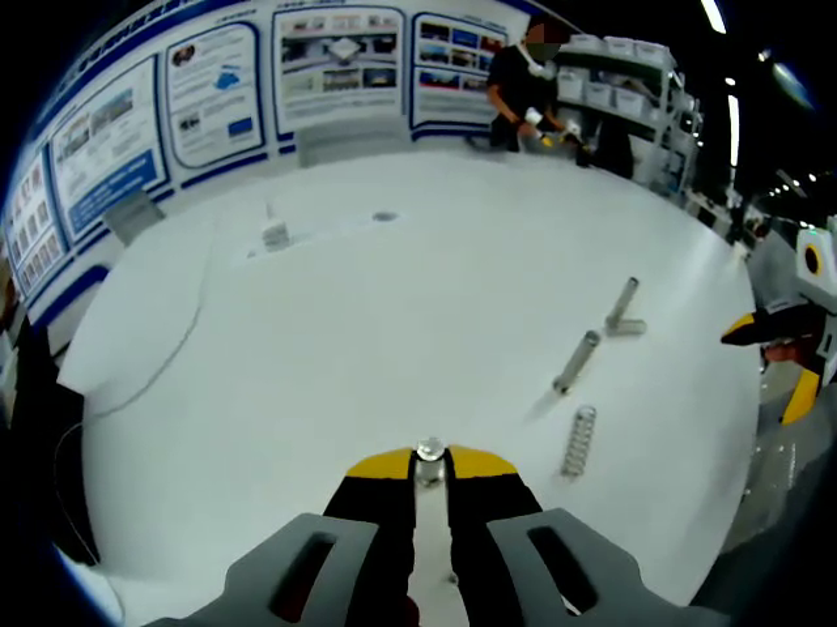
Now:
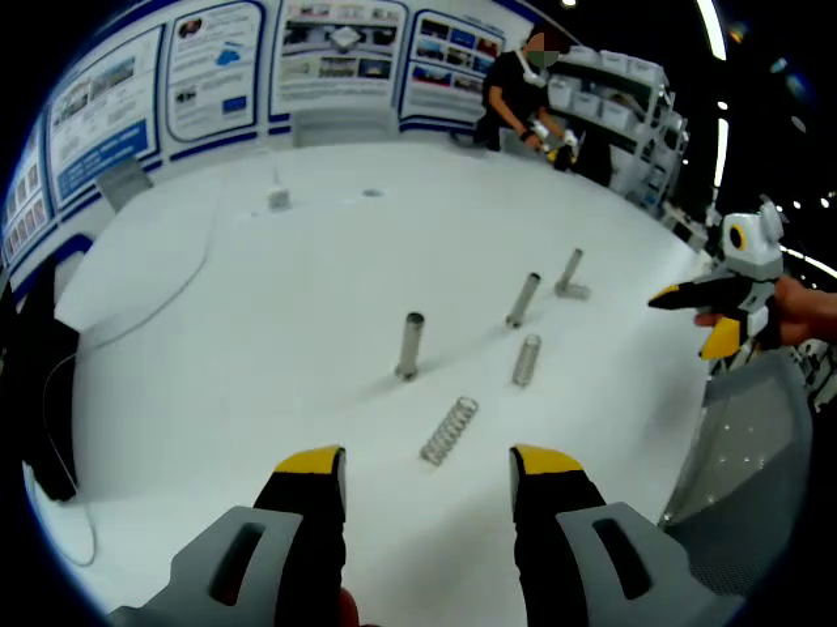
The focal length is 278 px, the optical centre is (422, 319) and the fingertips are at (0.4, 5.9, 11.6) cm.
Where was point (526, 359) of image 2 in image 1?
[579, 438]
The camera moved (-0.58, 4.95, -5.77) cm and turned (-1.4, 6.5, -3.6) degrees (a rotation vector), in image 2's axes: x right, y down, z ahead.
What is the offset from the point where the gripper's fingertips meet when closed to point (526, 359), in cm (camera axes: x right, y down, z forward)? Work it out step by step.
Same point in image 1: (579, 438)
Lens distortion: too large to triangulate
Estimated depth ≈ 22.3 cm
Right of the camera ≈ 8.8 cm
Down from the camera ≈ 3.4 cm
From the fingertips = (right, down, depth) - fingertips = (8.8, 3.4, 22.3) - (0.4, 5.9, 11.6) = (8.4, -2.5, 10.7) cm
If I closed now, would that point be between the fingertips? no
